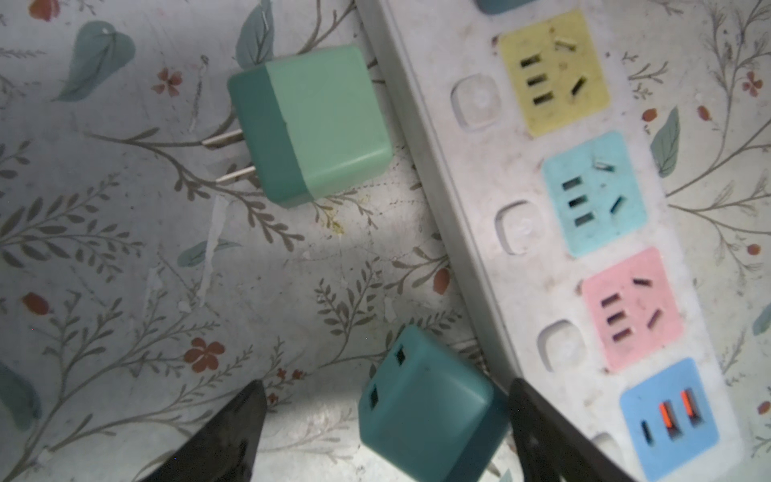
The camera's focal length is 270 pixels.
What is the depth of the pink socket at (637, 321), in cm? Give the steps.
Actual span ≈ 3.4 cm
Edge pixels: (617, 263), (649, 354)
Span in pixels = √((649 − 617)² + (354 − 263)²) = 96 px
Depth = focal length × actual span / span in pixels = 270 × 3.4 / 96 = 9.6 cm
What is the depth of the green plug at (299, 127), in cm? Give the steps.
Actual span ≈ 4.5 cm
Edge pixels: (247, 146), (377, 101)
Span in pixels = √((377 − 247)² + (146 − 101)²) = 138 px
Depth = focal length × actual span / span in pixels = 270 × 4.5 / 138 = 8.8 cm
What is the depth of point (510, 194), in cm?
9.3
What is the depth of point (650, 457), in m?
0.10
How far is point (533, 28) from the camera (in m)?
0.09
